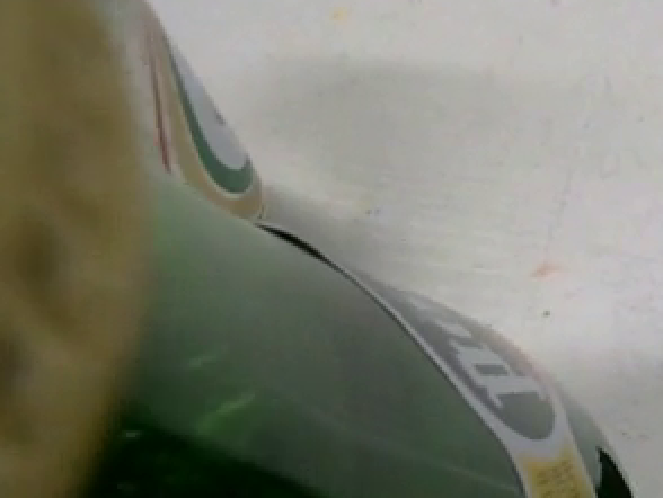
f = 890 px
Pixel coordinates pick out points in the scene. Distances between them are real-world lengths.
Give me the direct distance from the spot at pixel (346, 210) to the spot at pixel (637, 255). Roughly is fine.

about 3 inches

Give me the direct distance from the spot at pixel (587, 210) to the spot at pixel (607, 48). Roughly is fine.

about 2 inches

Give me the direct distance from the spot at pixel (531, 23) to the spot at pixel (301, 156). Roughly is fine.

about 3 inches

